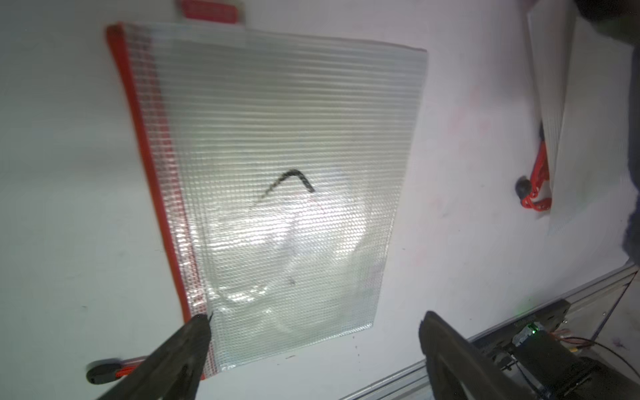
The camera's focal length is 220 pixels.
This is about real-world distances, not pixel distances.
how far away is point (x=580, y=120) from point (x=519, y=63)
around 11.2 cm
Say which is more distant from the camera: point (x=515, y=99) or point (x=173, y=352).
point (x=515, y=99)
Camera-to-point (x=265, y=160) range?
around 14.3 cm
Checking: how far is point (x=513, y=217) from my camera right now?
around 24.6 cm
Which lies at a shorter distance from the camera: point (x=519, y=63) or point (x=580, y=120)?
point (x=519, y=63)
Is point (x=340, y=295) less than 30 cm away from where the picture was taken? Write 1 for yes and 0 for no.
1
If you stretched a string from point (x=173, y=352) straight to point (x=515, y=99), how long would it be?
around 26.3 cm
